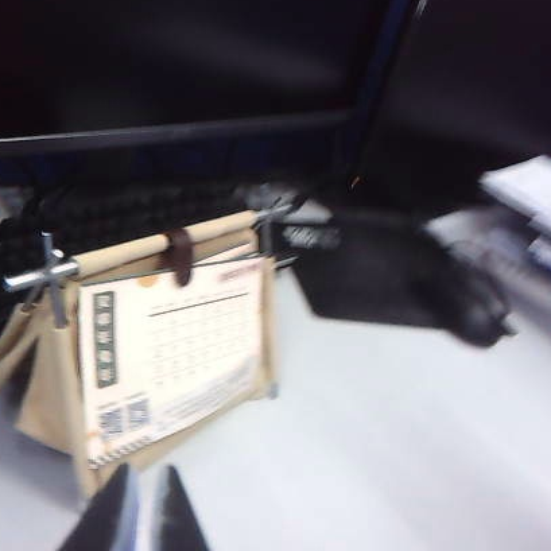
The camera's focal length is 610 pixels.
Report fingertip-to-calendar seen at (170,352) range.
A: 185 millimeters
B: 934 millimeters
C: 545 millimeters
D: 318 millimeters
D
